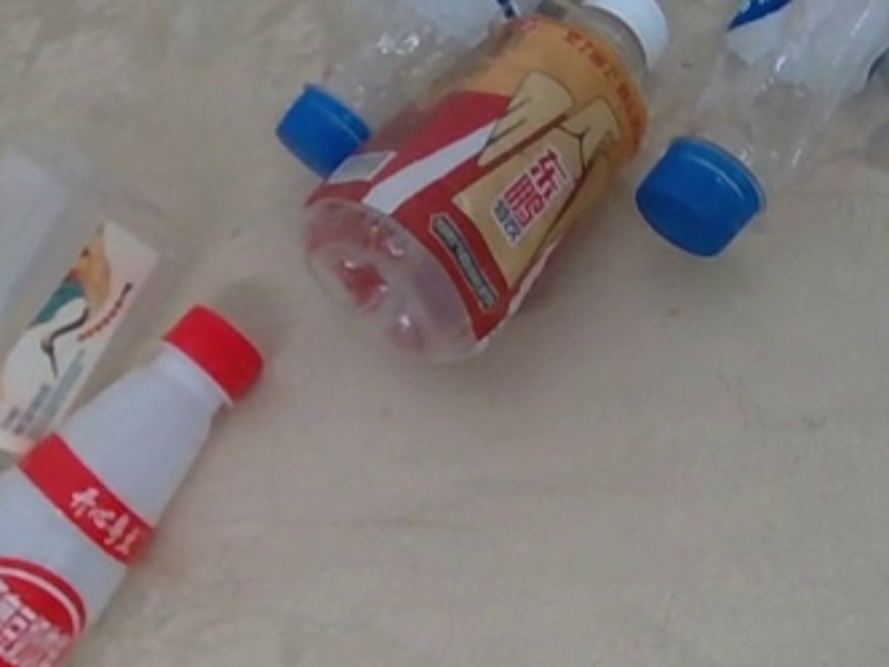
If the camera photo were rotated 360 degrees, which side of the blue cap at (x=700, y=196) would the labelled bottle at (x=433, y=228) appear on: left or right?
left
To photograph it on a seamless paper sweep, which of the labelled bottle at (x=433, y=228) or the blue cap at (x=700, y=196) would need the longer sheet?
the labelled bottle
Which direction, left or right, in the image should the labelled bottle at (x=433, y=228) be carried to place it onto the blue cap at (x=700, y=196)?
right
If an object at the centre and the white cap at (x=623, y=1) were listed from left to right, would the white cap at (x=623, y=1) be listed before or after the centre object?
after
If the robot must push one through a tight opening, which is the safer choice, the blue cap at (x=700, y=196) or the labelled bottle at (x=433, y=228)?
the blue cap
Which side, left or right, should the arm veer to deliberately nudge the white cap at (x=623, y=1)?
right
